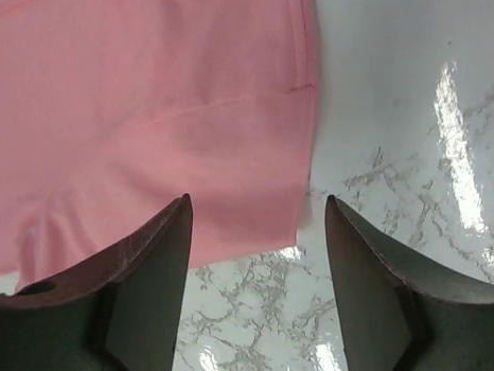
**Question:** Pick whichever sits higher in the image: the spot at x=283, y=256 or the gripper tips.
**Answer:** The gripper tips

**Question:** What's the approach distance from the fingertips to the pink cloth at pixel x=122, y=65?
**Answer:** Roughly 9.2 cm

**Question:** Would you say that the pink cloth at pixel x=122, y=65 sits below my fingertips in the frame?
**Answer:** No

